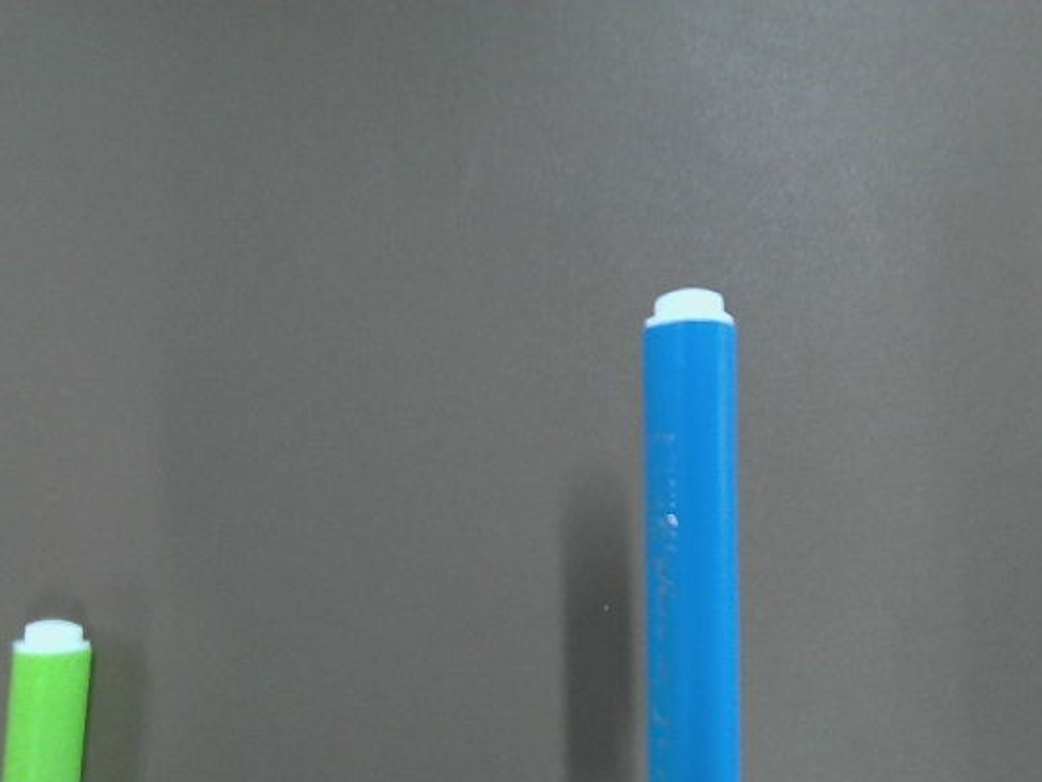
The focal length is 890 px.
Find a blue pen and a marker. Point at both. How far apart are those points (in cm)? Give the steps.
Blue pen: at (690, 332), depth ≈ 13.7 cm
Marker: at (49, 688), depth ≈ 19.4 cm
Gap across the image ≈ 15.3 cm
Depth gap = 19.4 − 13.7 = 5.7 cm
Distance = √(gap across the image² + depth gap²) = √(15.3² + 5.7²) = 16.3 cm
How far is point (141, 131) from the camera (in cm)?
21.4
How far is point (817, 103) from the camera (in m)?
0.216
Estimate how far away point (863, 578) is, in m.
0.208
